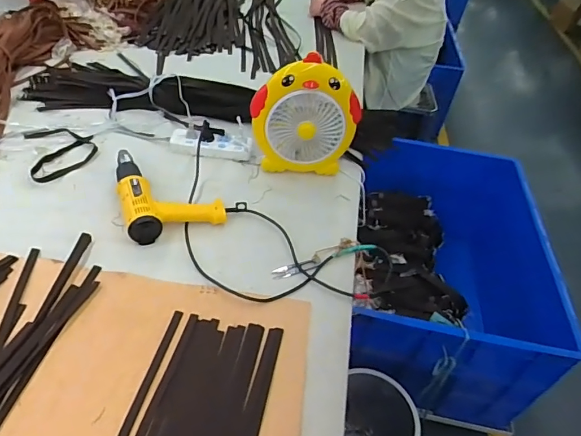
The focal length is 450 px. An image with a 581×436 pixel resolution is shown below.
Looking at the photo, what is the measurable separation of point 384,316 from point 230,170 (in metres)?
0.537

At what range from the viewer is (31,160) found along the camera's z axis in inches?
39.85

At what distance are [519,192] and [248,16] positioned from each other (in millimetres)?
1221

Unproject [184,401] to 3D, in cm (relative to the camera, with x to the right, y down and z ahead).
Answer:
(-15.9, 27.6, 66.8)

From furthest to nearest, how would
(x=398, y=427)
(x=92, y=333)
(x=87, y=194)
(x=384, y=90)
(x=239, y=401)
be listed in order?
(x=384, y=90) > (x=398, y=427) > (x=87, y=194) > (x=92, y=333) > (x=239, y=401)

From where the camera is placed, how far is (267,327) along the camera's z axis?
789 millimetres

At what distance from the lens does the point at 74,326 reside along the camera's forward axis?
2.473 feet

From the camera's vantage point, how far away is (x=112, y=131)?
3.735 feet

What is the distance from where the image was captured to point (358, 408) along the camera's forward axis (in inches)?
55.10

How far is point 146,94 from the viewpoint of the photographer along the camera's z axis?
1210 mm

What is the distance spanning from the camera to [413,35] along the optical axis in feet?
5.691

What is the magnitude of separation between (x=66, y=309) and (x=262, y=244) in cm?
38.0

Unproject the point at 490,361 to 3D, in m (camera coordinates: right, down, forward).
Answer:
(0.519, 0.372, 1.183)

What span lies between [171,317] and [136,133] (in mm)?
566

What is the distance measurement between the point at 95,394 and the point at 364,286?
880 millimetres

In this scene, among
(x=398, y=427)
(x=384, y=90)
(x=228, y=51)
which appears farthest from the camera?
(x=384, y=90)

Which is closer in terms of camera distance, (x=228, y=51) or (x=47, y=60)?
(x=47, y=60)

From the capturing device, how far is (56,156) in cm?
104.3

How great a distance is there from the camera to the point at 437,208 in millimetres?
1918

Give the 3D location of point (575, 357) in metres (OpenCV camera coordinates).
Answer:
(0.675, 0.332, 1.088)

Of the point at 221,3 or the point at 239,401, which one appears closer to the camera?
the point at 239,401

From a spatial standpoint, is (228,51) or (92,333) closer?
(92,333)

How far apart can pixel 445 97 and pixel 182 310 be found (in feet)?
6.599
